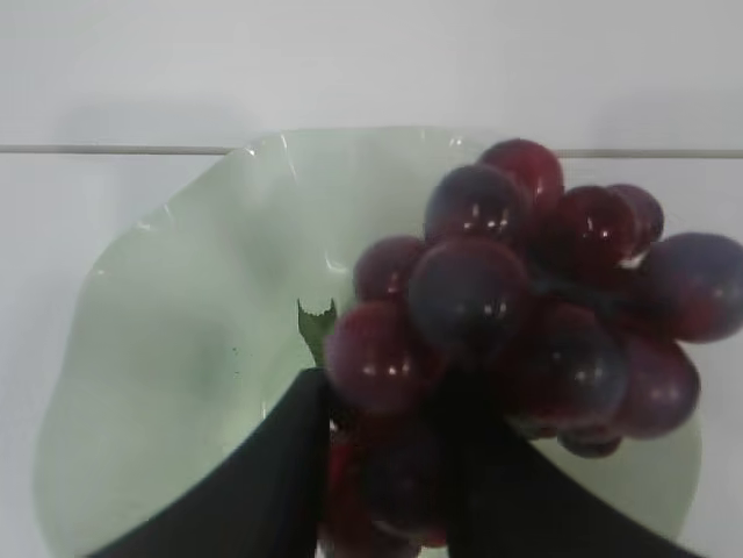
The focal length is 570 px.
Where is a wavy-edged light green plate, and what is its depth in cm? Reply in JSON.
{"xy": [187, 348], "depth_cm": 22.7}
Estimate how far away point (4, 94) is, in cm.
29.8
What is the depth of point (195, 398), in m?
0.224
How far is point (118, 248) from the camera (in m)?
0.218
